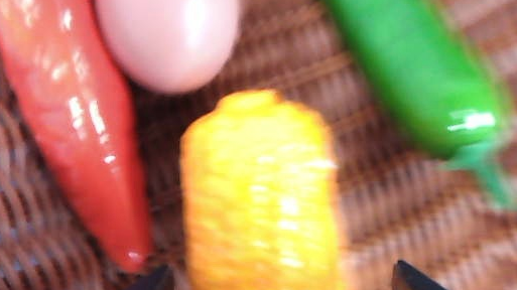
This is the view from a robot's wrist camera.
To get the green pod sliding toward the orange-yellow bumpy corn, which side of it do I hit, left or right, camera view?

Right

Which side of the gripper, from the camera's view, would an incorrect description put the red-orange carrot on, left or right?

Right

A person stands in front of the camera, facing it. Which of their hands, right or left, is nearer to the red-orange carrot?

Right

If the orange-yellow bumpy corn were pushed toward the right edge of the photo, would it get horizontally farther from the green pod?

No

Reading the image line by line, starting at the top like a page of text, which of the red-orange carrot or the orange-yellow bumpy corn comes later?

The orange-yellow bumpy corn

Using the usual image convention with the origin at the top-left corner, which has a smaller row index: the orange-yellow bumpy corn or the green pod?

The green pod

